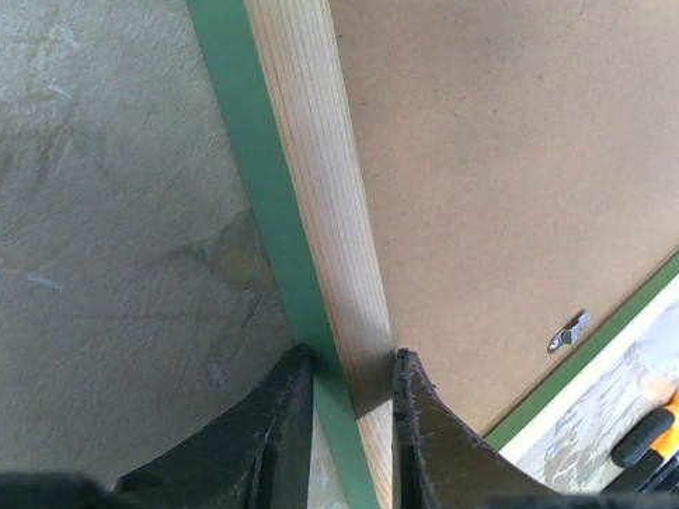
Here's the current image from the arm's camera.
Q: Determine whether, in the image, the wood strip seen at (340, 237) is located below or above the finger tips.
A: In the image, the wood strip seen at (340, 237) is above the finger tips.
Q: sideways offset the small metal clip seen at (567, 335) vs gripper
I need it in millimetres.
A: 77 mm to the right, approximately.
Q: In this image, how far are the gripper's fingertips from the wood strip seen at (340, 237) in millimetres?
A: It measures 36 mm.
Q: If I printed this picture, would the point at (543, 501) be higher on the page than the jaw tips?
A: No.
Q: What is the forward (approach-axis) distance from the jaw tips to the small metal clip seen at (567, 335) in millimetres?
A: The small metal clip seen at (567, 335): 51 mm.
